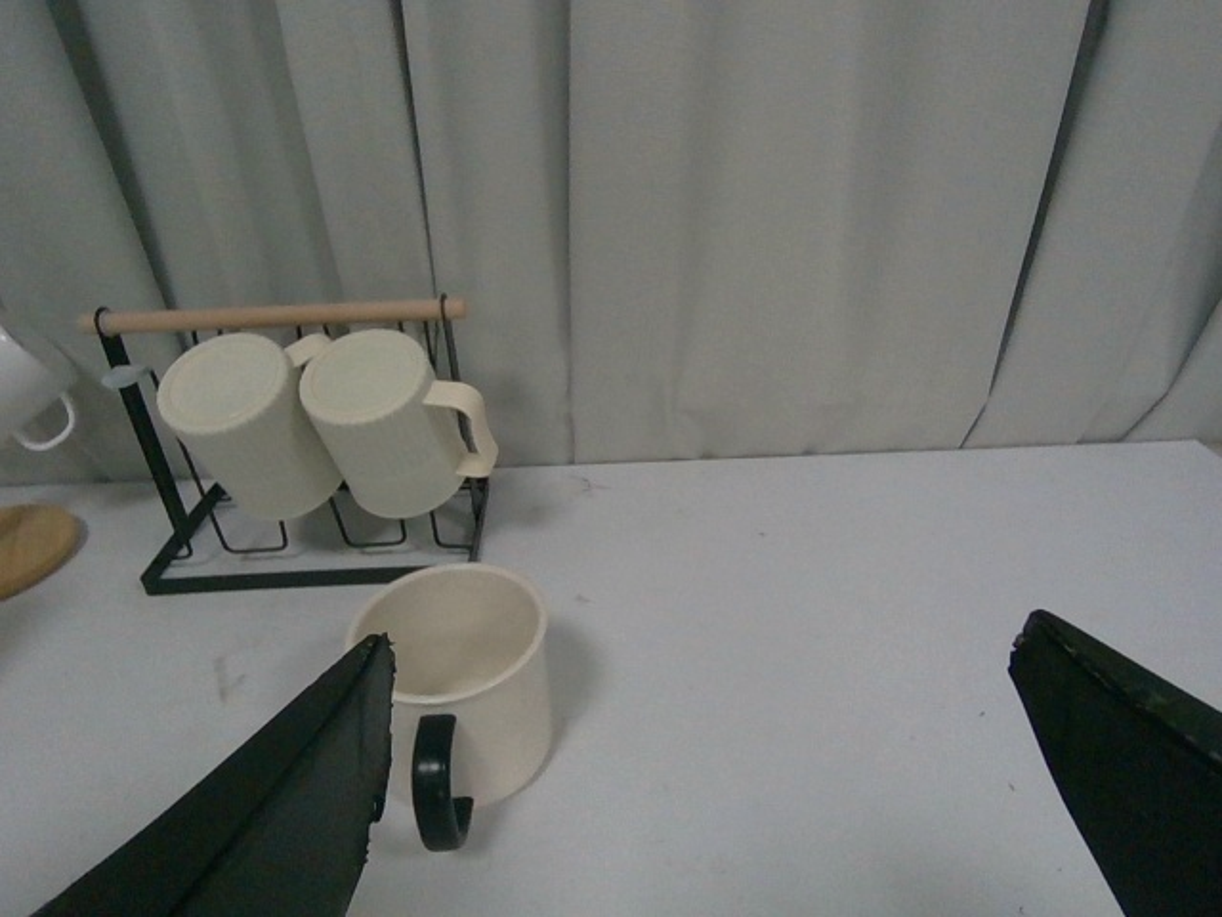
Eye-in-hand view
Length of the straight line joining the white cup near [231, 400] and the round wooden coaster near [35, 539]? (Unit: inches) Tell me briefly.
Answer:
I'd say 11 in.
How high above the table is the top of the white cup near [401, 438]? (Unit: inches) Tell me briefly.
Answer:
It reaches 7 in.
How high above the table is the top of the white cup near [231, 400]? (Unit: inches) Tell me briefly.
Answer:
It reaches 7 in.
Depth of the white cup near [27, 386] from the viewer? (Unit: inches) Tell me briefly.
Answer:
19 in.
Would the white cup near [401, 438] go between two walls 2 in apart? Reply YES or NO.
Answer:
NO.
